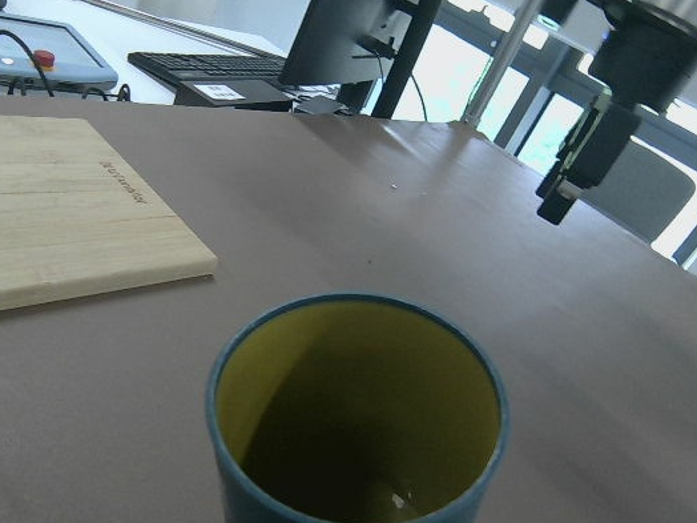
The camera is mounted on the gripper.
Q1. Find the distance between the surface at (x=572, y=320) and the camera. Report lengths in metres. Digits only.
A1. 0.766

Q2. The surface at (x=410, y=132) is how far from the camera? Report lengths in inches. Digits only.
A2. 46.1

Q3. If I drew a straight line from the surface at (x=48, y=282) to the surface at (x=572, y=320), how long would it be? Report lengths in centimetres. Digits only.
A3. 59.8

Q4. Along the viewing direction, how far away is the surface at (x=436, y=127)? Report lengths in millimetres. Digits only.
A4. 1300

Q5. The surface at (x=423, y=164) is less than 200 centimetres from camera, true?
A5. yes

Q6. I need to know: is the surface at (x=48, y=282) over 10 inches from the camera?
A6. yes

